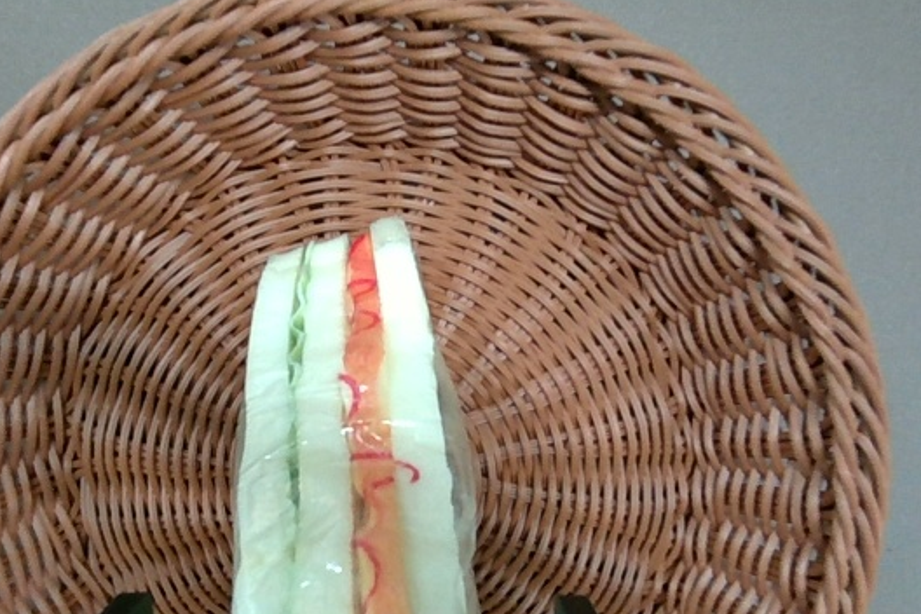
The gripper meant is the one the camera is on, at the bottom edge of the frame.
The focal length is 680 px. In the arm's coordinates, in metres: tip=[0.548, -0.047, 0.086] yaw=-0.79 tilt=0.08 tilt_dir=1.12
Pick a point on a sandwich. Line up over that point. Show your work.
Sandwich: at (354, 539)
Where the gripper would land: (359, 605)
Error right in the picture ≈ 0.002 m
Error up in the picture ≈ 0.023 m
Picture right, in the arm's axes = (cos(yaw), sin(yaw)) = (cos(-0.79), sin(-0.79)) = (0.704, -0.710)
Picture up, in the arm's axes = (-sin(yaw), cos(yaw)) = (0.710, 0.704)
Move = error right · picture right + error up · picture up = 0.002 · (0.704, -0.710) + 0.023 · (0.710, 0.704) = (0.018, 0.015) m
Target = tip + move = (0.548, -0.047) + (0.018, 0.015) = (0.566, -0.032) m
Length of the move = √(0.018² + 0.015²) = 0.023 m
Lined up already (within 0.02 m)? 0.023 ≥ 0.02, so no
